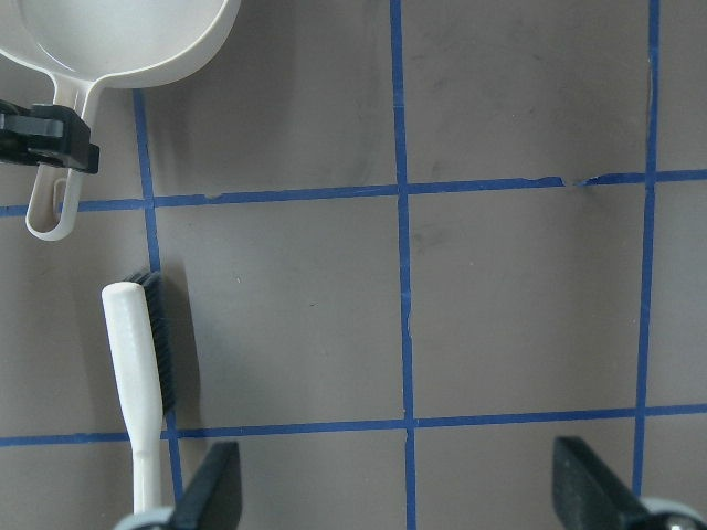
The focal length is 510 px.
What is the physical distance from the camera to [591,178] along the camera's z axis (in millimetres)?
487

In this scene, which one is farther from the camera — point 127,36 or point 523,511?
point 523,511

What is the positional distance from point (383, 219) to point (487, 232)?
0.102 meters

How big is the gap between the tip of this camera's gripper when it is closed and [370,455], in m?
0.398

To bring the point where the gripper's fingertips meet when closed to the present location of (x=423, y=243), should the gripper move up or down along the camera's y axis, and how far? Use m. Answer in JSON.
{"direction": "up", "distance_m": 0.078}

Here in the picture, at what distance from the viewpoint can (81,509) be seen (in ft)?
1.779

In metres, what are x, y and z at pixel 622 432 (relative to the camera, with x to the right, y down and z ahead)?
(0.272, 0.177, 0.528)

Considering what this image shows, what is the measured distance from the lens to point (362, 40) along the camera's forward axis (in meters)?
0.467

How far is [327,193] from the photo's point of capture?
1.606 ft

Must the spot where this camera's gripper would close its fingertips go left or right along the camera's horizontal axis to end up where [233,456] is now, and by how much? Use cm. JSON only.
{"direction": "left", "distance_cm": 4.5}

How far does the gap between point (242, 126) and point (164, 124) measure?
7.4cm

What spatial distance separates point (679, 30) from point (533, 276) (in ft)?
0.858

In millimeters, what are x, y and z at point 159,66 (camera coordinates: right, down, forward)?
(-162, -157, 411)

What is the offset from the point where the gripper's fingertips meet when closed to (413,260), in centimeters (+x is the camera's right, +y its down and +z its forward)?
(4.2, -6.2, 34.0)

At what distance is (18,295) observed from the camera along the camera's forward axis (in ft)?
1.654

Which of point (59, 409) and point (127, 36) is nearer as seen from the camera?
point (127, 36)

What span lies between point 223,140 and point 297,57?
0.103 m

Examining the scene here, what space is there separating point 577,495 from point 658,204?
0.445 m

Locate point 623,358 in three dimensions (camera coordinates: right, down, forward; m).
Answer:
(0.266, 0.098, 0.516)

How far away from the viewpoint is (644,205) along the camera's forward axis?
49.1 cm

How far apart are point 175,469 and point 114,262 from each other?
22.5cm

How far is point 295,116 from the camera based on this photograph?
47.8cm

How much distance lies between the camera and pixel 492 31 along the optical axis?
466 mm

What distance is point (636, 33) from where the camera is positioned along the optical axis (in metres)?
0.466
